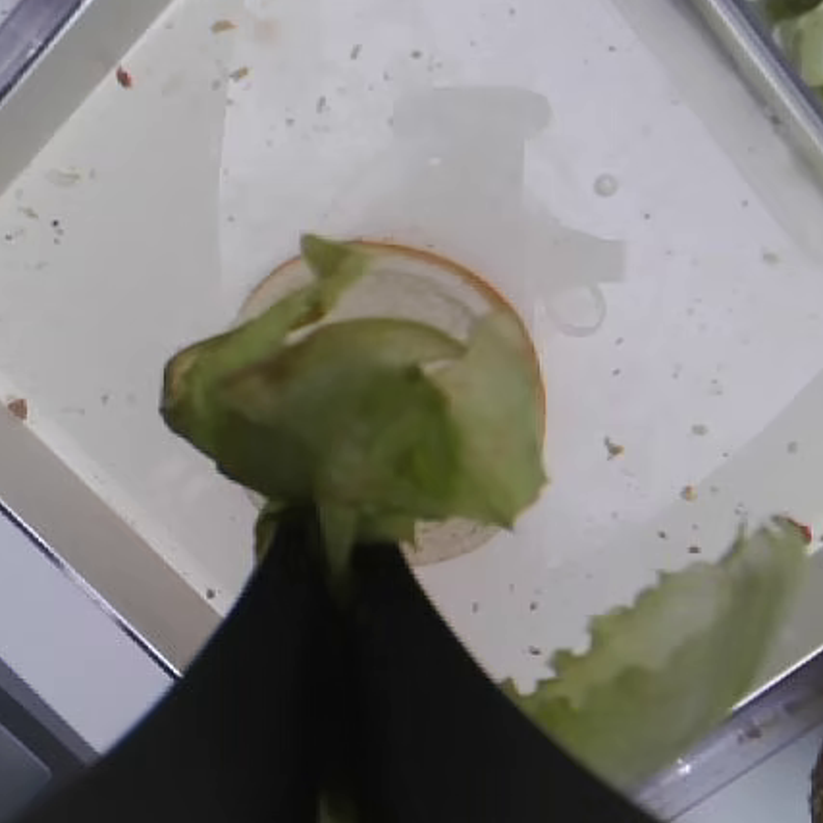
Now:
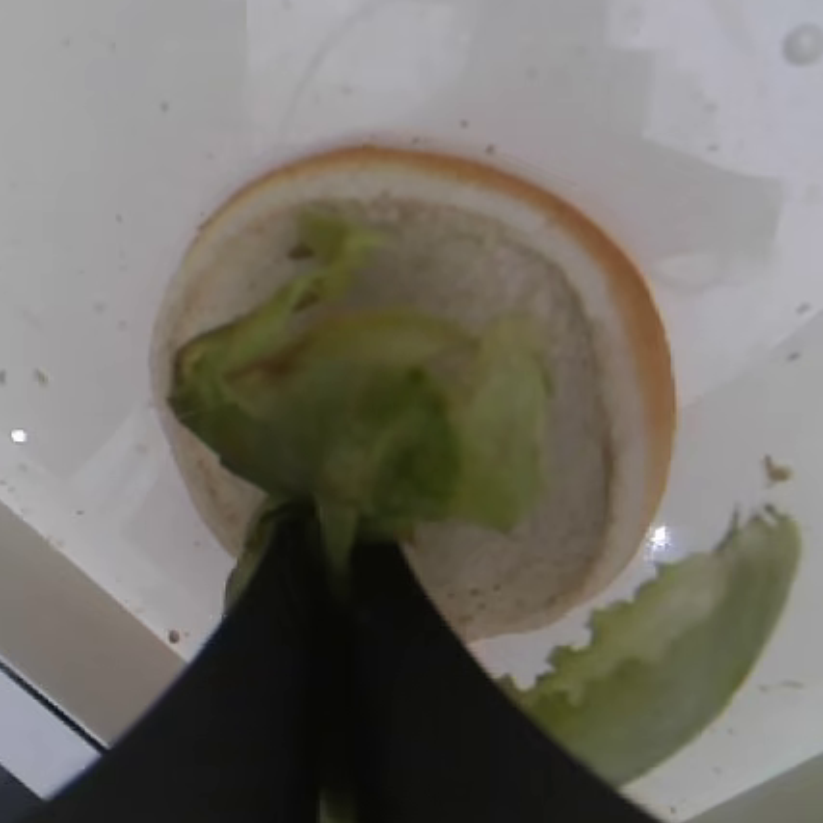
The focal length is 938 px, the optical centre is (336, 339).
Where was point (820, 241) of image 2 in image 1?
[625, 300]
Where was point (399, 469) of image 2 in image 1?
moved
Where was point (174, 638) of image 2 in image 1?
[210, 595]
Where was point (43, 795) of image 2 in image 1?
[96, 747]
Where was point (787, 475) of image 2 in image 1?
[620, 450]
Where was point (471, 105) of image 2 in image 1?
[418, 218]
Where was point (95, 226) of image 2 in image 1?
[180, 294]
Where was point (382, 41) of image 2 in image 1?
[365, 181]
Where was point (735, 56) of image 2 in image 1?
[567, 192]
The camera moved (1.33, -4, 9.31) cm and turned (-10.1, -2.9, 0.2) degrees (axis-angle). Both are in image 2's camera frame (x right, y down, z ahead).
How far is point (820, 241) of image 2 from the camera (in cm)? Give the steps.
Match in image 1: (625, 300)
Lens distortion: small
With the camera's turn undone = (625, 300) rotated by (10.1, 2.9, -0.2) degrees = (685, 128)
Shift in x = 685 - 820 = -135 px
Pixels from centre = 685 - 336 = 349 px
Depth = (focal length * move right - pixels from centre * move ahead) / shift = (938 * 1.33 - 349 * 9.31) / (-135) = (1247.54 - 3249.19) / (-135) = -2001.65 / (-135) = 14.8 cm
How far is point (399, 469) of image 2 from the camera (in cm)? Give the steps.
Match in image 1: it moved, so can't triangulate
Depth: about 11.8 cm
